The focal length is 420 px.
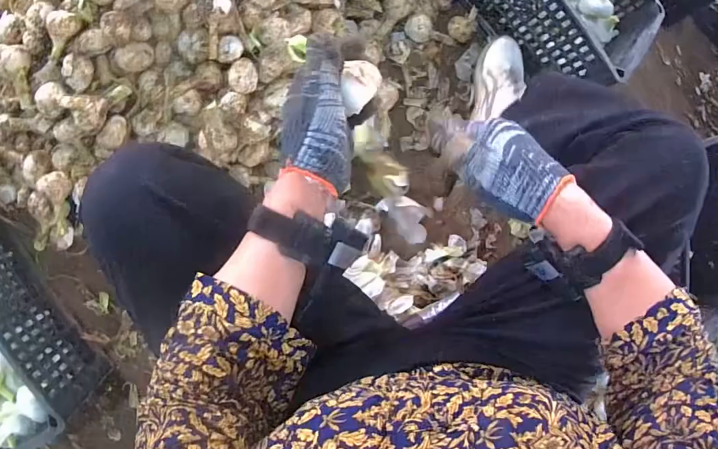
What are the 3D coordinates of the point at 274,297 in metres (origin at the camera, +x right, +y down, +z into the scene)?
(-0.063, 0.057, 0.312)

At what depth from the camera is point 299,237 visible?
319mm

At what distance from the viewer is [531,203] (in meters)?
0.291

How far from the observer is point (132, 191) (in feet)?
0.997

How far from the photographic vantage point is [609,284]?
0.928 ft

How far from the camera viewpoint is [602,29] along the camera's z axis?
0.712m

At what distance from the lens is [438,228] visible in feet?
2.509

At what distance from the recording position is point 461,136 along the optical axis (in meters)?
0.308

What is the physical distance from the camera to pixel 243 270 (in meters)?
0.306

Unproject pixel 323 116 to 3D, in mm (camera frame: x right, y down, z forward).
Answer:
(-26, -82, 309)

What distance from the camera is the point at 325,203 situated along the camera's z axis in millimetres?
336

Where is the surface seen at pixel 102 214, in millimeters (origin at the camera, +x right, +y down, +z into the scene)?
(-212, -3, 302)

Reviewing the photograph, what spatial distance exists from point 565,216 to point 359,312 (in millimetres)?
246
